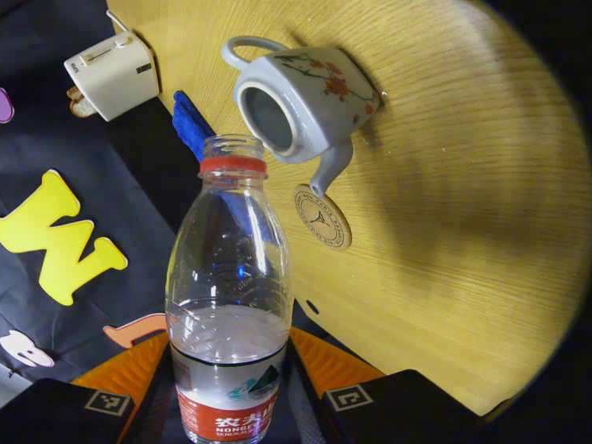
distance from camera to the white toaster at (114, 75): 27.7 cm.
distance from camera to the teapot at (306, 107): 11.6 cm.
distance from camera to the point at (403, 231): 24.1 cm.
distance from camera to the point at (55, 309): 44.1 cm.
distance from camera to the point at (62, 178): 40.8 cm.
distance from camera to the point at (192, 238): 9.1 cm.
